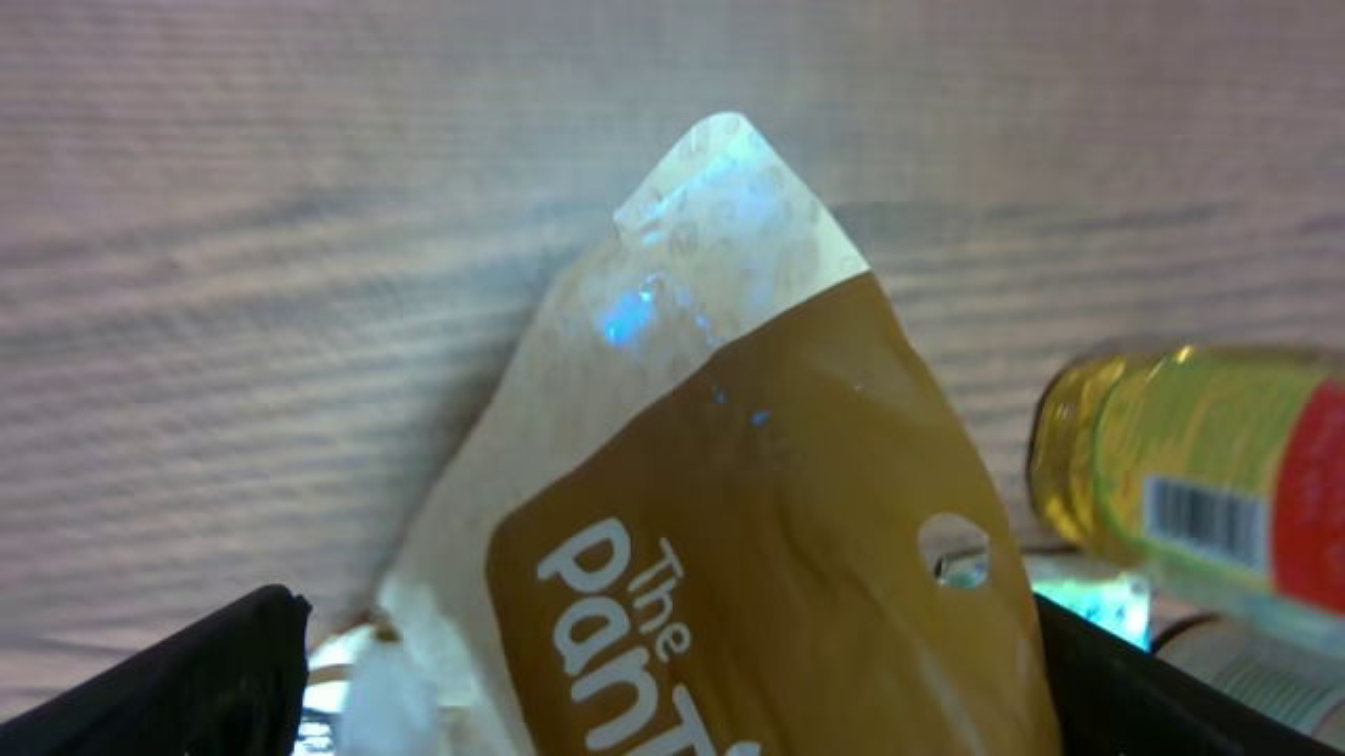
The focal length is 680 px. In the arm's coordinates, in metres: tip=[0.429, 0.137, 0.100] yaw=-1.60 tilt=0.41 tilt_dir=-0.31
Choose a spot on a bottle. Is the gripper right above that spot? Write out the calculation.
Bottle: at (1188, 437)
Where the gripper would land: (625, 482)
Error right in the image ≈ 0.125 m
Error up in the image ≈ 0.020 m
Image right, in the arm's axes = (cos(yaw), sin(yaw)) = (cos(-1.60), sin(-1.60)) = (-0.029, -1.000)
Image up, in the arm's axes = (-sin(yaw), cos(yaw)) = (1.000, -0.029)
Move = error right · image right + error up · image up = 0.125 · (-0.029, -1.000) + 0.020 · (1.000, -0.029) = (0.016, -0.126) m
Target = tip + move = (0.429, 0.137) + (0.016, -0.126) = (0.445, 0.011) m
Length of the move = √(0.016² + (-0.126)²) = 0.127 m
Lined up (within 0.02 m)? 0.127 ≥ 0.02, so no
